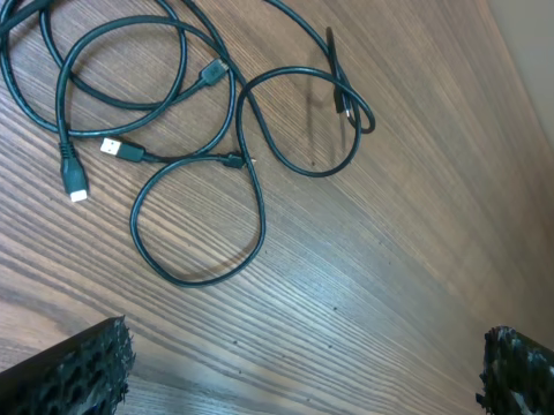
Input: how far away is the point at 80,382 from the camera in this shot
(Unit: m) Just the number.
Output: 0.081
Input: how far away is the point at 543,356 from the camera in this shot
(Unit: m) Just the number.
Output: 0.070
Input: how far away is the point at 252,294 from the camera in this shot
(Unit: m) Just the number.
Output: 0.400
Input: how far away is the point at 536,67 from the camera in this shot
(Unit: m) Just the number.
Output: 0.574
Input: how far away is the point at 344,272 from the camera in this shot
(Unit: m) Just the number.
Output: 0.463
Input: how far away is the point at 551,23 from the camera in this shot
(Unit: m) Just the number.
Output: 0.502
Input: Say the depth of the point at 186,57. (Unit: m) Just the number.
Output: 0.325
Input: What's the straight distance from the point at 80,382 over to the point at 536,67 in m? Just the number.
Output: 0.730
